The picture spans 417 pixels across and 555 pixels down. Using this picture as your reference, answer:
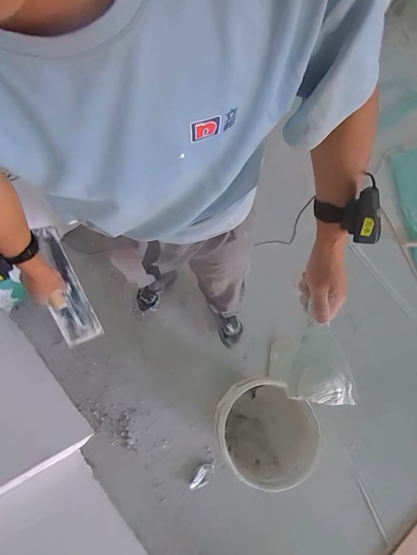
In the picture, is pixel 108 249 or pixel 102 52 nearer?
pixel 102 52

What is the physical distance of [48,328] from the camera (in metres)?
1.37

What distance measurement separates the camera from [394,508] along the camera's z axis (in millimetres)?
1217

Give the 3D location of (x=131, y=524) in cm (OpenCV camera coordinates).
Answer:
(-28.2, 90.7, 115.2)

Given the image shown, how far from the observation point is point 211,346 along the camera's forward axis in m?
1.39

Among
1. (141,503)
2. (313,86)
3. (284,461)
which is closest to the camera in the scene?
(313,86)

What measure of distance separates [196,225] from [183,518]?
117.2 centimetres

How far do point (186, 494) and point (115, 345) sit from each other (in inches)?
25.62

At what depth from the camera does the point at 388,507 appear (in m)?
1.22

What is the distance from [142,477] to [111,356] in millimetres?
491

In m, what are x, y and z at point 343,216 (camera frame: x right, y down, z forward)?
(0.187, -0.084, 0.434)

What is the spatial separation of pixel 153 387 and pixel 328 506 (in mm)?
813

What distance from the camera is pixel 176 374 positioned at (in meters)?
1.35

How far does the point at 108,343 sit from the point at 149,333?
18.5cm

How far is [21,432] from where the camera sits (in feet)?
2.96

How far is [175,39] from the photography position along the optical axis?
0.19 meters

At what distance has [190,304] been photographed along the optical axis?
1411mm

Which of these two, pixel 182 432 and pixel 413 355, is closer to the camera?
pixel 182 432

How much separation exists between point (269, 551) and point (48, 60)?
4.943 feet

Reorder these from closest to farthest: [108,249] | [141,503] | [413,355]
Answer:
[108,249]
[141,503]
[413,355]

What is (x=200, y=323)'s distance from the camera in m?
1.40

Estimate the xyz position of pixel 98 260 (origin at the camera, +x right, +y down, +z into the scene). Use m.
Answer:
(-0.508, -0.078, 1.452)
